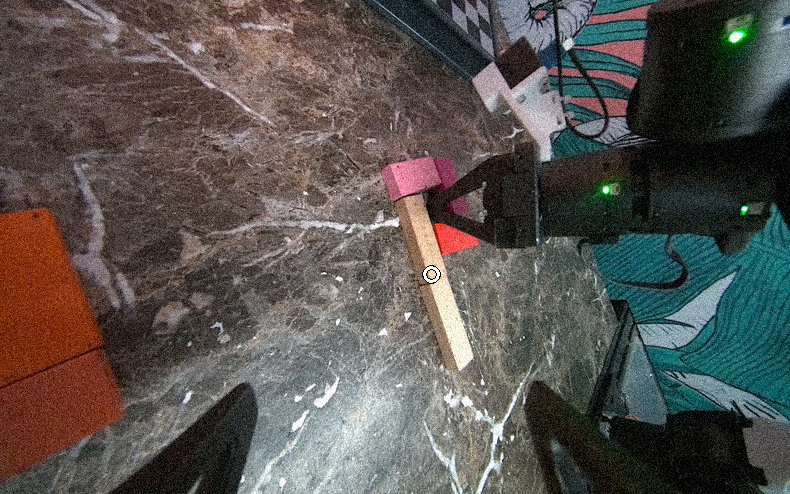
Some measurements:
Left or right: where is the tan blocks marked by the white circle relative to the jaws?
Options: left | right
right
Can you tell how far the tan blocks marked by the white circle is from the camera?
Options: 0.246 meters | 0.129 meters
0.246 meters
